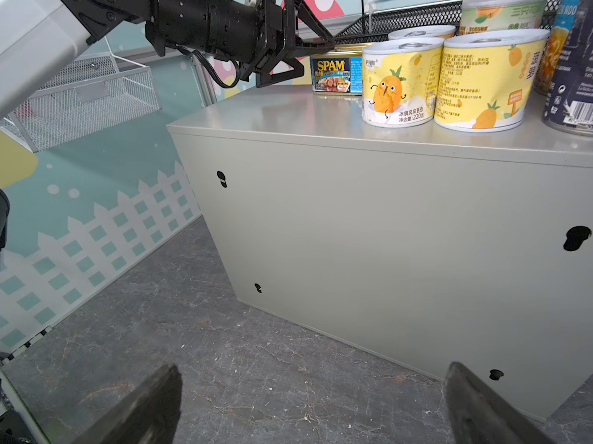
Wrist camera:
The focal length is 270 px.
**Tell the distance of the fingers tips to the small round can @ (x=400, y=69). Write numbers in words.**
Twenty-five centimetres.

